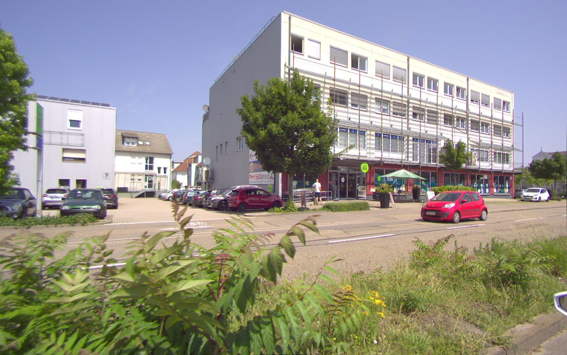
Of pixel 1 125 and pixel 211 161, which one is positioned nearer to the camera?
pixel 1 125

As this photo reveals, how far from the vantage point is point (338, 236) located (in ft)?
29.4

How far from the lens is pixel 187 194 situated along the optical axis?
2929 centimetres

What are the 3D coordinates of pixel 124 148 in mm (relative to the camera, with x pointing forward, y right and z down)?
(47806, -26515, -4963)

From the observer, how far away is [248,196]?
18572 millimetres

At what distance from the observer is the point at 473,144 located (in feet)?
118

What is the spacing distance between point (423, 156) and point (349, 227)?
23812mm

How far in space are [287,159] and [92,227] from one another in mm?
9338

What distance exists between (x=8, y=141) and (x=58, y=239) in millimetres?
4564

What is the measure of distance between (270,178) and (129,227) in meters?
13.5

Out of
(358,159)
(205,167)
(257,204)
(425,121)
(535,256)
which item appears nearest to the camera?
(535,256)

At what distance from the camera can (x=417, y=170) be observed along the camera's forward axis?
30.7 metres

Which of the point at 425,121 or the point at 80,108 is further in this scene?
the point at 425,121

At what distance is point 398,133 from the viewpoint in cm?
2914

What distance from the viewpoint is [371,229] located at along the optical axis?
416 inches

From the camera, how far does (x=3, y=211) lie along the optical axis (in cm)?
1082

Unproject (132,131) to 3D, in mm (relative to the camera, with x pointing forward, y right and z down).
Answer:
(53731, -28244, -8598)

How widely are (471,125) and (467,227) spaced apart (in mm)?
30651

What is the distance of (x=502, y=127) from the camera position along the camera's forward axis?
39858mm

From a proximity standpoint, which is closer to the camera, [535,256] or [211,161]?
[535,256]

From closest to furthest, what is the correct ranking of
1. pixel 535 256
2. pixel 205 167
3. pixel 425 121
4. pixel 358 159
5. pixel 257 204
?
pixel 535 256, pixel 257 204, pixel 358 159, pixel 425 121, pixel 205 167

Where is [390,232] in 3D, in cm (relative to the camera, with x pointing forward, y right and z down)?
(974, 350, 171)

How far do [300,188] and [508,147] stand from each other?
33.8 meters
